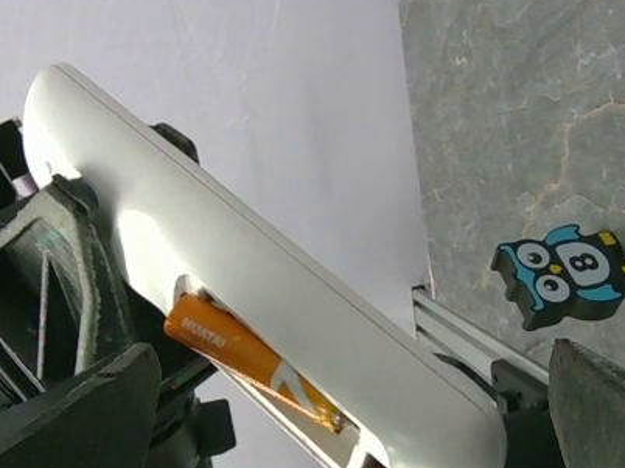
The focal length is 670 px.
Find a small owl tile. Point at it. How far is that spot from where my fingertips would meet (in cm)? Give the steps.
Where the fingertips would meet: at (351, 357), depth ≈ 14.9 cm
Small owl tile: at (568, 271), depth ≈ 35.7 cm
Forward = object depth − fingertip depth = 35.7 − 14.9 = 20.8 cm
Right of the fingertips ≈ 11.4 cm
Down from the fingertips ≈ -2.2 cm
Total distance = √(forward² + right² + down²) = √(20.8² + 11.4² + (-2.2)²) = 23.8 cm
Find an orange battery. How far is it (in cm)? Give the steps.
Position in the image: (202, 325)
Opposite edges: (173, 309), (334, 404)
Size in the image = √((334 − 173)² + (404 − 309)²) = 187 px
Real size ≈ 4.0 cm
Distance = focal length × real size / size in the image = 670 × 4.0 / 187 = 14.3 cm
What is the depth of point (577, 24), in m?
0.37
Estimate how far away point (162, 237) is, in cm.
14.3
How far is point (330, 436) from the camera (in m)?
0.14
